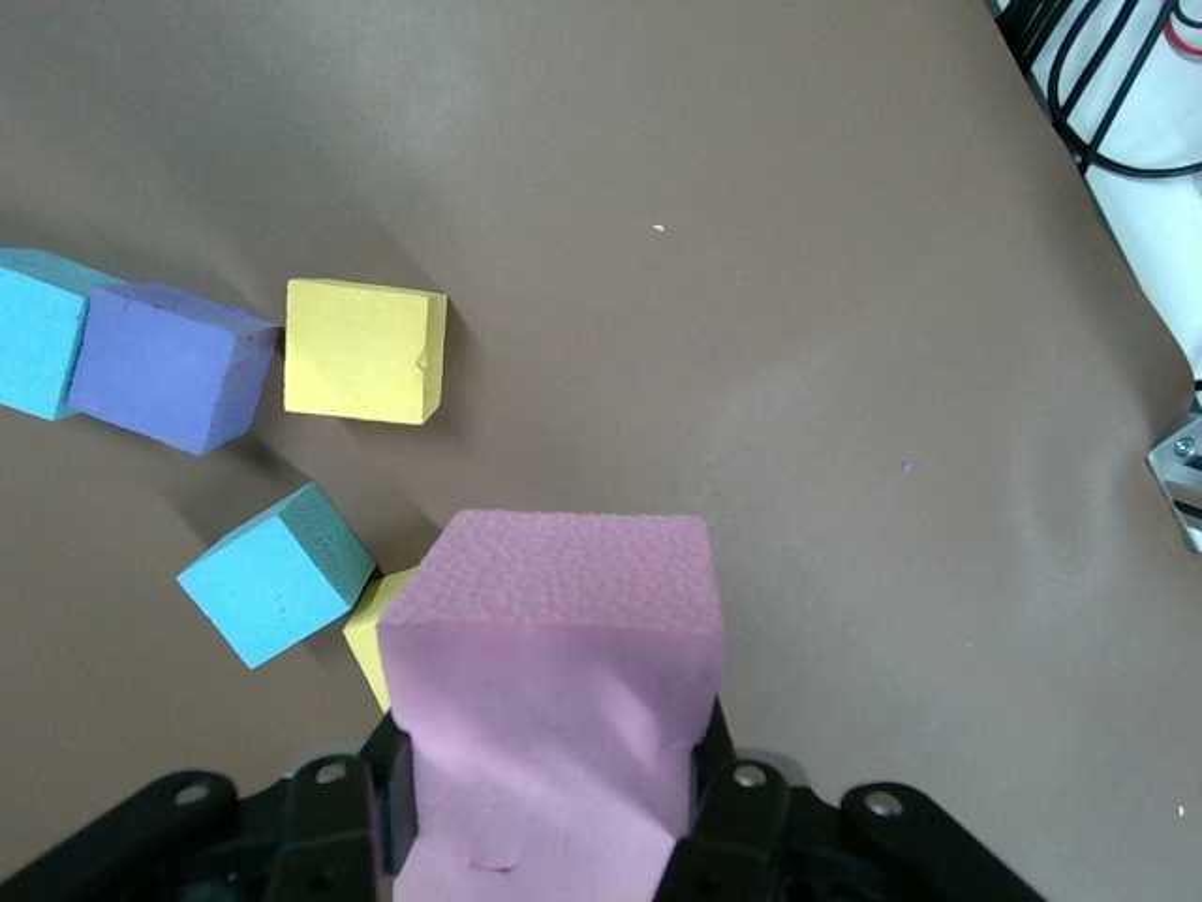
With pixel rows counted downward from the top edge, which has the larger row number, the pink block at x=553, y=643 or the yellow block at x=365, y=342?
Answer:
the pink block
Tapping the pink block at x=553, y=643 on its right side as the camera sees it: will that move the pink block at x=553, y=643 away from the yellow block at x=365, y=342?
Answer:
no
If a point cloud filter discards everything beyond a cutoff distance, which of the yellow block at x=365, y=342 or the pink block at x=553, y=643 could survive while the other is cut?
Answer:
the pink block
If a depth map placed the pink block at x=553, y=643 at the distance where the purple block at x=173, y=365 really is, would the mapped distance for the pink block at x=553, y=643 be too low or too high?
Answer:
too high
If the aim is to nudge the pink block at x=553, y=643 so it ends up further from the yellow block at x=365, y=342, should the gripper contact the pink block at x=553, y=643 on its right or left side from the camera's perspective?
Answer:
left
Say the purple block at x=173, y=365 is blown rightward. Does it drift toward the middle or the edge of the image?
Answer:
the middle
